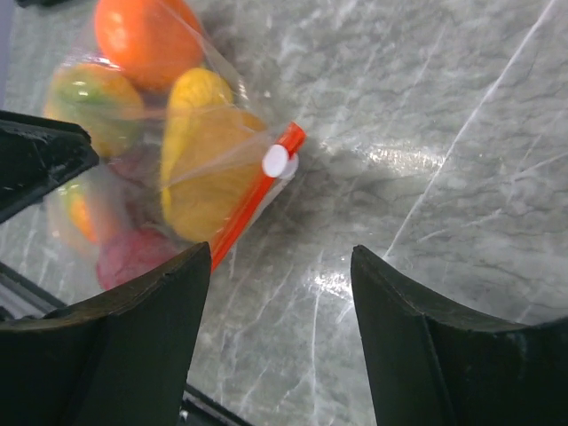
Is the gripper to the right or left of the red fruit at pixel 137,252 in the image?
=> right
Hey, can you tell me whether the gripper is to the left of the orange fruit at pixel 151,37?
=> no
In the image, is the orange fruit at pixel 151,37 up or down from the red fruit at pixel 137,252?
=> up
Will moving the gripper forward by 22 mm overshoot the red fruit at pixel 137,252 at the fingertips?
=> no
